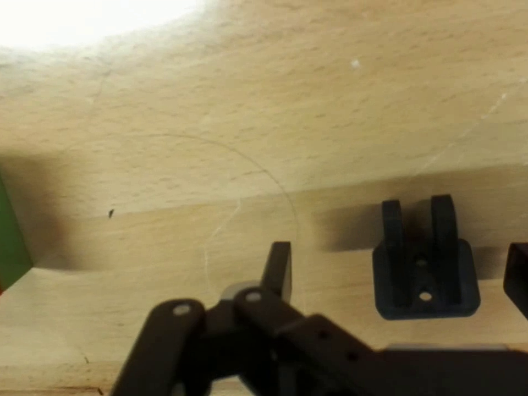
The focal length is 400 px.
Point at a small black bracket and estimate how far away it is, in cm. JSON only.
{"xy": [425, 285], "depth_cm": 16.0}
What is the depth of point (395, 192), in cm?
16.4
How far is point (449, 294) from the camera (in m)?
0.155
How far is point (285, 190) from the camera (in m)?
0.170
